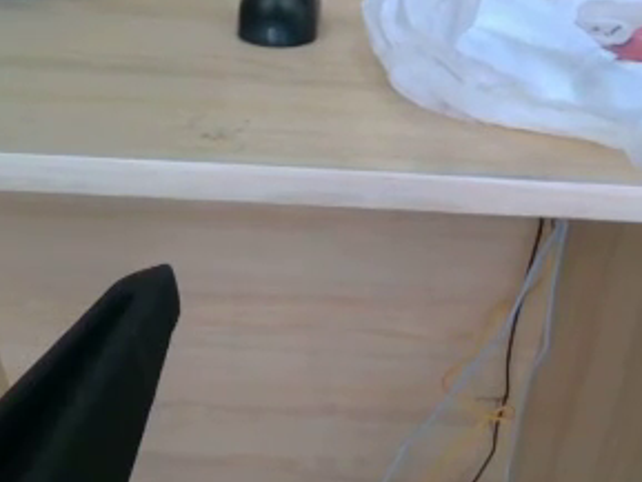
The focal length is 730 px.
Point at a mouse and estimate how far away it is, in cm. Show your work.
Location: (278, 25)
Opposite edges: (241, 12), (318, 12)
Apparent size = 318 - 241 = 77 px
Physical size: about 4.8 cm
Distance = focal length * physical size / apparent size = 730 * 4.8 / 77 = 45.5 cm
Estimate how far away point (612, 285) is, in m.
0.68
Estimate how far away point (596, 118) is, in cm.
31.4
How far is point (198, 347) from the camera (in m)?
0.95
